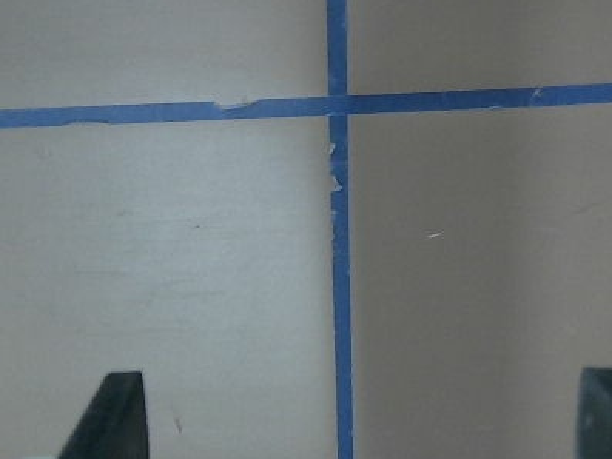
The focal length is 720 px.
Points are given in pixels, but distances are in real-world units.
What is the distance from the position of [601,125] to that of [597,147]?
0.011 meters

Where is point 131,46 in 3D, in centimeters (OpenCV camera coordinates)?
(-8.8, -9.2, 36.2)

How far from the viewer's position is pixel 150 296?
1.353 feet

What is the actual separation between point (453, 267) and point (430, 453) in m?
0.125

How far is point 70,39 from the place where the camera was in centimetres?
36.3

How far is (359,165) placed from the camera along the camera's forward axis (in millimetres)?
379

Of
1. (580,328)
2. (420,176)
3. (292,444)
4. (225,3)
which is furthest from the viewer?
(292,444)

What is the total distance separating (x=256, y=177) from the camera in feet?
1.261

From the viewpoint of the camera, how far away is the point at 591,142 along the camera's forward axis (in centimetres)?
36.9

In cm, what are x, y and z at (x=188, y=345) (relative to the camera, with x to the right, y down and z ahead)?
(-6.8, 6.8, 42.3)

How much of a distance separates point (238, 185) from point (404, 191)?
0.089 m

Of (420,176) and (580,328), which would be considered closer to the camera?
(420,176)

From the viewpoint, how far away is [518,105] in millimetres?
364

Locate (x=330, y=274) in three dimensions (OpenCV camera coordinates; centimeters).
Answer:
(1.4, 2.5, 40.3)

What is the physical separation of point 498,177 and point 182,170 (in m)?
0.167

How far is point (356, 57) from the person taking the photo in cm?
35.9

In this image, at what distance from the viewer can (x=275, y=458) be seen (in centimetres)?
45.0

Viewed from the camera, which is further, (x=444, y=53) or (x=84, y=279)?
(x=84, y=279)

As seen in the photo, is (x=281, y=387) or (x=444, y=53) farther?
(x=281, y=387)

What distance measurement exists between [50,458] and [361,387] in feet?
0.665

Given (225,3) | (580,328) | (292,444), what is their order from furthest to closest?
(292,444)
(580,328)
(225,3)

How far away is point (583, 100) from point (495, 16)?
0.063 metres

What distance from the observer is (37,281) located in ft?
1.354
